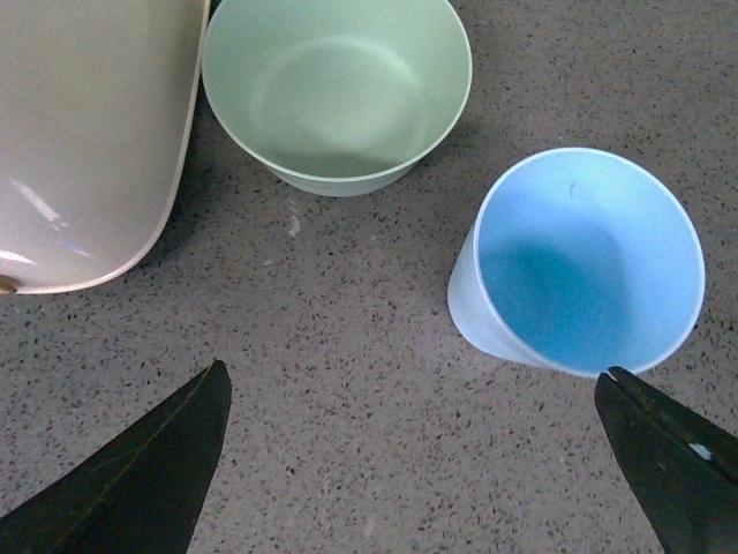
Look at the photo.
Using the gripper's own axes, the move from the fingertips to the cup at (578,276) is 8.6 centimeters to the right, 3.1 centimeters down and 10.3 centimeters forward.
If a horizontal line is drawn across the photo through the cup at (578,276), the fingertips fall below it.
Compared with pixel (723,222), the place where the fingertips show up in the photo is lower.
